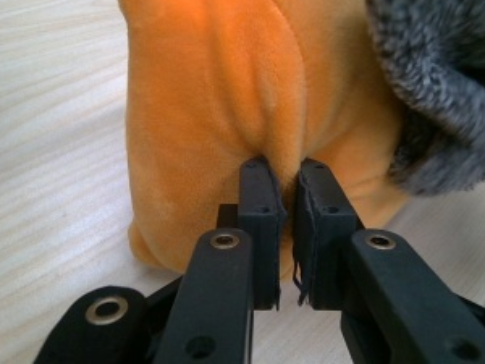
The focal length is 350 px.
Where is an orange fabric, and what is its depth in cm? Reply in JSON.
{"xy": [257, 83], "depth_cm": 9.1}
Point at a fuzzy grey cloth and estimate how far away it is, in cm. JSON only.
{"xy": [453, 23], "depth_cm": 8.8}
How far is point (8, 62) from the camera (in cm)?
19.8
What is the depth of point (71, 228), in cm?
15.4
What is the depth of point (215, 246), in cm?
7.0
